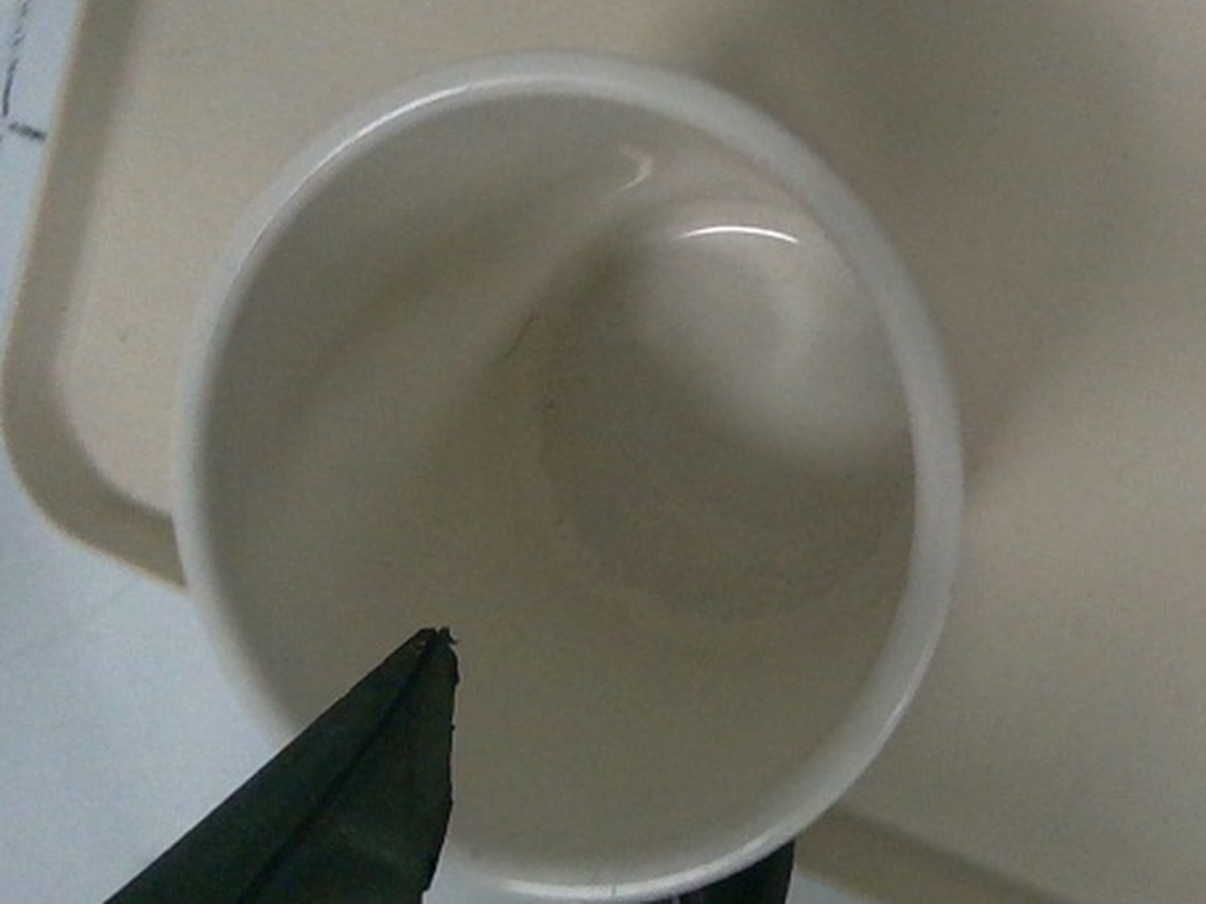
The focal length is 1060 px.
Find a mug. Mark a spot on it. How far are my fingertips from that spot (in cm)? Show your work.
Where the fingertips would meet: pixel (837, 635), depth ≈ 10.0 cm
Mug: pixel (569, 374), depth ≈ 20.4 cm
Ahead = object depth - fingertip depth = 20.4 - 10.0 = 10.4 cm
Right of the fingertips ≈ -4.3 cm
Down from the fingertips ≈ -2.7 cm
Straight-line distance = √(ahead² + right² + down²) = √(10.4² + (-4.3)² + (-2.7)²) = 11.6 cm
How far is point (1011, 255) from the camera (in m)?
0.192
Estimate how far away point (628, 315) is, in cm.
20.3
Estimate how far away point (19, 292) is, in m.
0.233
